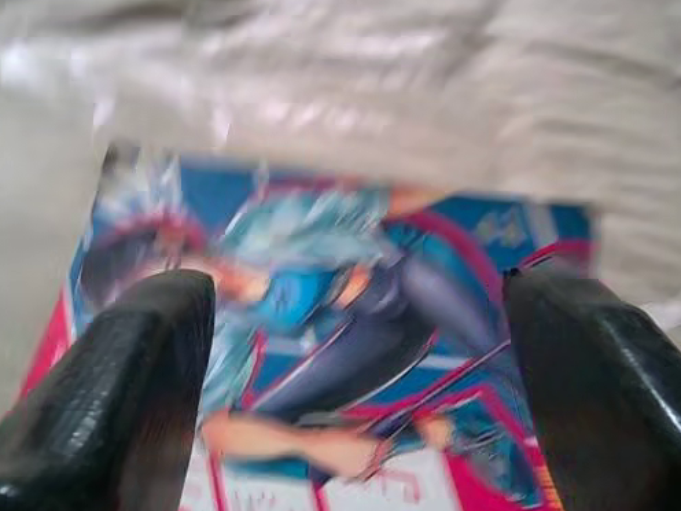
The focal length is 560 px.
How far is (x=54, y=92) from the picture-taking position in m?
0.252

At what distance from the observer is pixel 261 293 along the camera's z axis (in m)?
0.205

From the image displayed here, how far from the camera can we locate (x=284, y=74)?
0.271m

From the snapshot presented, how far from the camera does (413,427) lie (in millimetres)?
186

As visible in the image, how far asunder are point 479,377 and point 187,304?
0.138 m

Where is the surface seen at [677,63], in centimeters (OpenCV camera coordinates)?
(18.7, -10.6, 29.6)

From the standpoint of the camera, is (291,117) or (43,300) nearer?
(43,300)

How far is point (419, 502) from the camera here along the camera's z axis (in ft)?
0.577

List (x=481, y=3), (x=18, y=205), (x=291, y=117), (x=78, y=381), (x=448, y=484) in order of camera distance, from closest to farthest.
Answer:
(x=78, y=381)
(x=448, y=484)
(x=18, y=205)
(x=291, y=117)
(x=481, y=3)

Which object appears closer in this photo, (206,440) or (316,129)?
(206,440)

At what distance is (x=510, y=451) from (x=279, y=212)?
0.124 meters

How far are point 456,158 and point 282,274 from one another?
0.101m

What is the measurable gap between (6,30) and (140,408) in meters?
0.279

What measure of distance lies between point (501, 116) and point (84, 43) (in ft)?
0.682

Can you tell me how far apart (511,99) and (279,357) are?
18.0 centimetres

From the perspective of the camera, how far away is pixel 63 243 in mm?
212

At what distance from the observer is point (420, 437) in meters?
0.185

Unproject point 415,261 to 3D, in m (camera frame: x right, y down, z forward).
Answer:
(0.029, 0.002, 0.215)

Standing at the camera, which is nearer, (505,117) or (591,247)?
(591,247)

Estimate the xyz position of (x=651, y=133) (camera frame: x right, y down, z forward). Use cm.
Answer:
(15.7, -6.1, 27.1)

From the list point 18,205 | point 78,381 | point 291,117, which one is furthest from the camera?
point 291,117

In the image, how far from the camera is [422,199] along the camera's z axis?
23.2cm

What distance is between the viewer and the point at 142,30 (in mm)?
277
